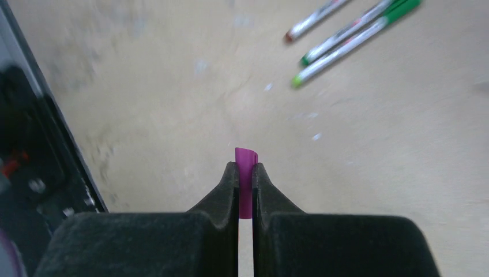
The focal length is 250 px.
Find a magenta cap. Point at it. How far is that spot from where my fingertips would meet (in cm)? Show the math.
Where the fingertips would meet: at (246, 168), depth ≈ 15.0 cm
Magenta cap: at (245, 157), depth ≈ 13.4 cm
Forward = object depth - fingertip depth = 13.4 - 15.0 = -1.6 cm
Right of the fingertips ≈ 0.0 cm
Down from the fingertips ≈ -0.7 cm
Straight-line distance = √(forward² + right² + down²) = √((-1.6)² + 0.0² + (-0.7)²) = 1.7 cm
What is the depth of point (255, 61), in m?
0.27
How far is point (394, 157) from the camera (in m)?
0.22
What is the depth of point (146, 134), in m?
0.28
